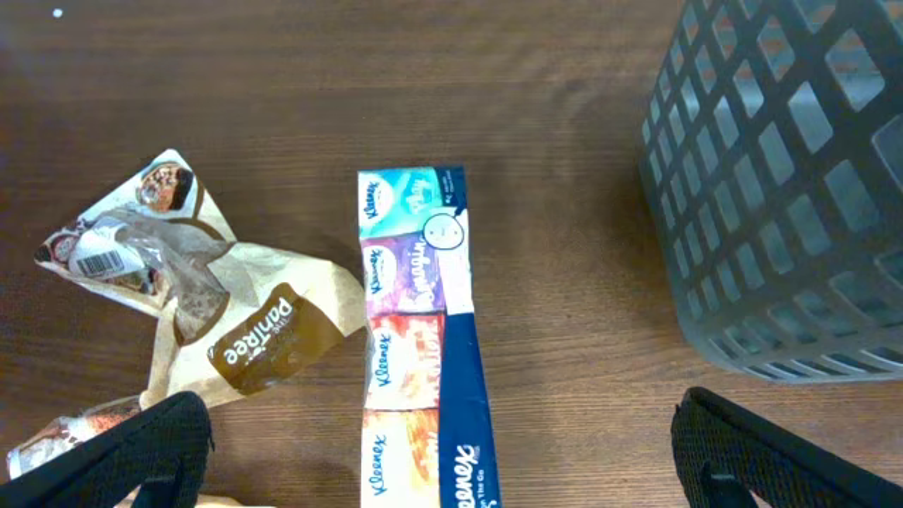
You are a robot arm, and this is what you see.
> How far does the crinkled packet at (256, 305) lie from the point of view of this shot?
a: 11.4 in
b: 23.1 in
a
> Find the left/right offset of the crinkled packet at (256, 305) relative to the tips of the gripper.
a: right by 4.9 in
b: left by 4.9 in
b
